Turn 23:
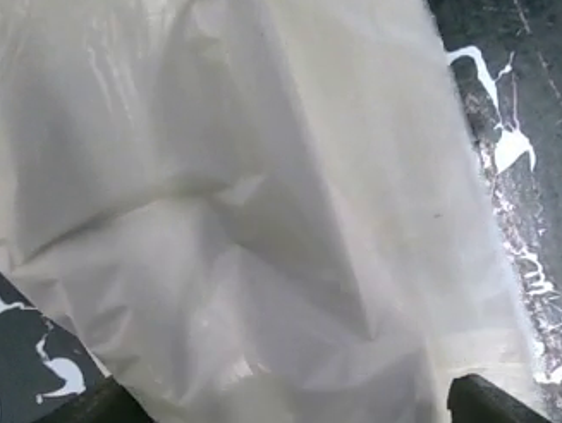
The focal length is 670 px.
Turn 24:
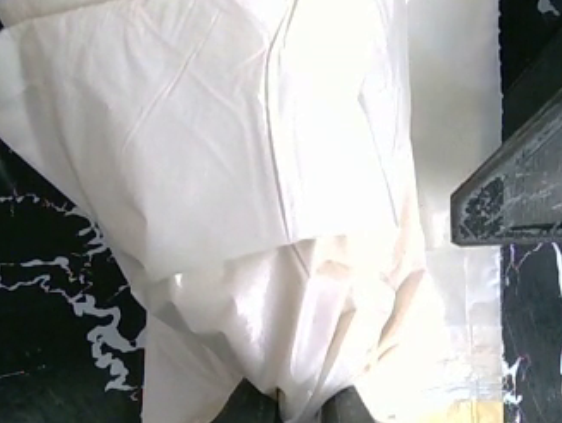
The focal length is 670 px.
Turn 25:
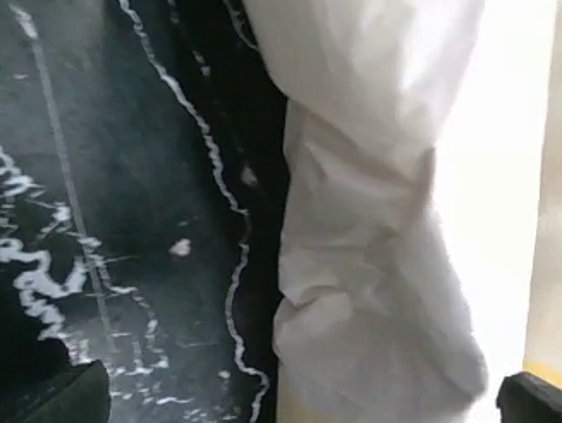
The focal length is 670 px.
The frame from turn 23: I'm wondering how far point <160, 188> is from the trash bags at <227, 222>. 1.5 centimeters
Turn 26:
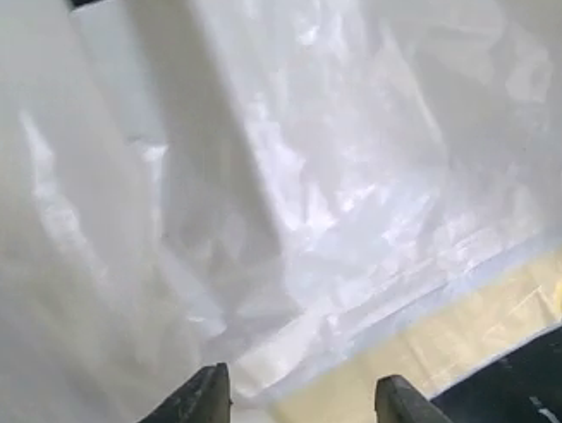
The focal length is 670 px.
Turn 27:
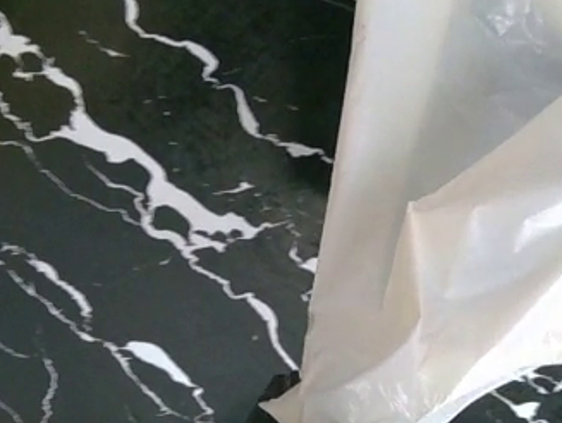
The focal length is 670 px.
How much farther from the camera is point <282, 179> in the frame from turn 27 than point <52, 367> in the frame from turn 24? 5.2 centimeters
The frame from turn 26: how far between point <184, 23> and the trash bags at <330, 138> 6.2 centimeters
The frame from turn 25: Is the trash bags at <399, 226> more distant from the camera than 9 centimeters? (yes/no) Yes
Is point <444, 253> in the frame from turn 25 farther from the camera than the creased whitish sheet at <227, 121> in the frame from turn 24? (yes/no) Yes
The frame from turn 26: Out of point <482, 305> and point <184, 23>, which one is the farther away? Point <482, 305>
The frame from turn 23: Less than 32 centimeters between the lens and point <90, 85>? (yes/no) Yes
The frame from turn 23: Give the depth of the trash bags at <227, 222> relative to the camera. 13.4 centimeters
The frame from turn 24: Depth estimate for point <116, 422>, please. 15.5 centimeters
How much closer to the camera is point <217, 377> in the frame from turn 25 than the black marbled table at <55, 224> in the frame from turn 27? 3.2 centimeters
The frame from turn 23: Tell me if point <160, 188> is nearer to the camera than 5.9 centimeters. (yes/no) No
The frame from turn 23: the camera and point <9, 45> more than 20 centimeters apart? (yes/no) No
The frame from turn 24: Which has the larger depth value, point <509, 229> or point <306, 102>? Point <509, 229>
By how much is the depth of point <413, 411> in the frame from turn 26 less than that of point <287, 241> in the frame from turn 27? 9.5 centimeters
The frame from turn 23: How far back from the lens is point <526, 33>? 15.0 centimeters
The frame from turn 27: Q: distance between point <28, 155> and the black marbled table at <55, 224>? 2.3 centimeters
